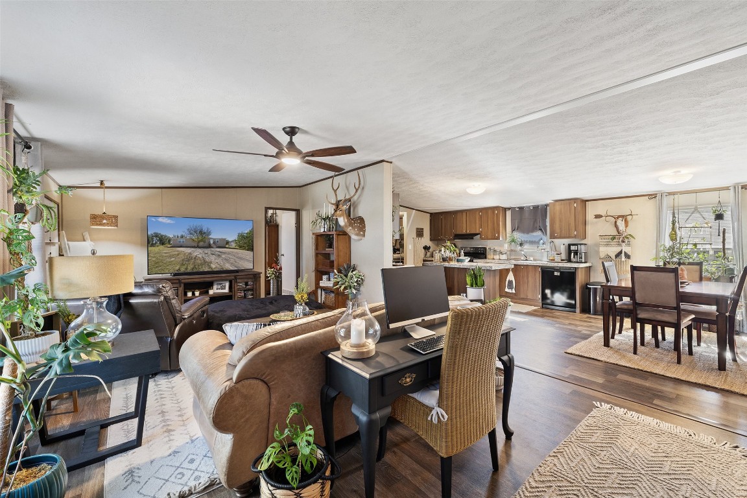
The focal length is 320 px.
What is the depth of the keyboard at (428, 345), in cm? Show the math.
Opposite edges: (407, 346), (445, 335)
True size ≈ 22.0 cm
Size in the image = √((445 - 407)² + (346 - 335)²) = 40 px
Distance from the camera = focal length · true size / size in the image = 320 · 22.0 / 40 = 176.0 cm
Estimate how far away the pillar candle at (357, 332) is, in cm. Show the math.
Opposite edges: (358, 318), (357, 346)
True size ≈ 15.2 cm
Size in the image = √((358 - 357)² + (346 - 318)²) = 28 px
Distance from the camera = focal length · true size / size in the image = 320 · 15.2 / 28 = 173.7 cm
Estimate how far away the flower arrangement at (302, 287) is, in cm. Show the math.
Opposite edges: (304, 274), (302, 304)
True size ≈ 36.4 cm
Size in the image = √((304 - 302)² + (304 - 274)²) = 30 px
Distance from the camera = focal length · true size / size in the image = 320 · 36.4 / 30 = 388.3 cm
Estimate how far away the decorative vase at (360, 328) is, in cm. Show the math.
Opposite edges: (357, 297), (357, 359)
True size ≈ 33.8 cm
Size in the image = 359 - 297 = 62 px
Distance from the camera = focal length · true size / size in the image = 320 · 33.8 / 62 = 174.5 cm
